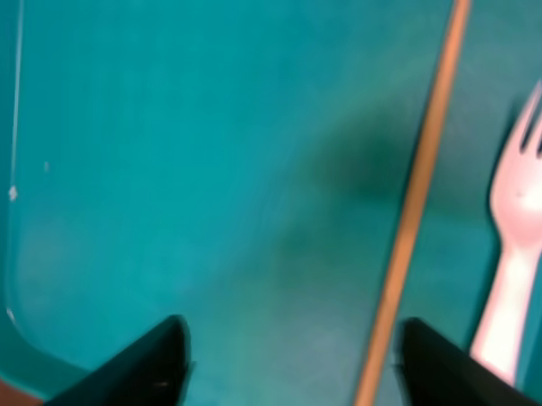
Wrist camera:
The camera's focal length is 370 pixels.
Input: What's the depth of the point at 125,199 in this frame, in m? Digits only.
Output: 0.190
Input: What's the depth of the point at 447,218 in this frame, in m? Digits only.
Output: 0.140
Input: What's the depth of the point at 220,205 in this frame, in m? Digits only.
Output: 0.172
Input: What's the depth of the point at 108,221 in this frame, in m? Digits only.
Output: 0.195
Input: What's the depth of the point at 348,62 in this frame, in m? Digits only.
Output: 0.147
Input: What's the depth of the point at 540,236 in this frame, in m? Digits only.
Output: 0.125
